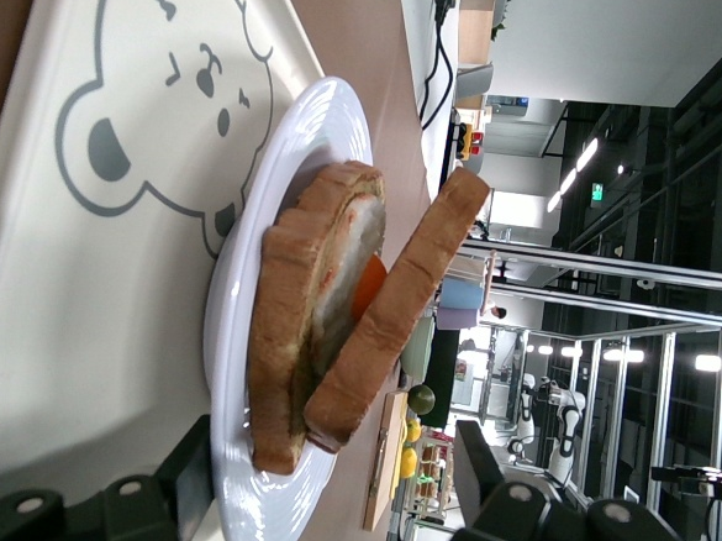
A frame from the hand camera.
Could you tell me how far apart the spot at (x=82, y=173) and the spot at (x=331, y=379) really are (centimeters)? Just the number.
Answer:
10.0
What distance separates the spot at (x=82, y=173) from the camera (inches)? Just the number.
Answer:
4.9
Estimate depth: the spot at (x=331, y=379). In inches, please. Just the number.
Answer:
6.7
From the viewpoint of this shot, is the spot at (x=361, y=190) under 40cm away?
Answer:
yes
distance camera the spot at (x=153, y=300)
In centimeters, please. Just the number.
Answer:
16.1
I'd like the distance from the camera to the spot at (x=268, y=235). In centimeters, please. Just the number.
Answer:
16.3
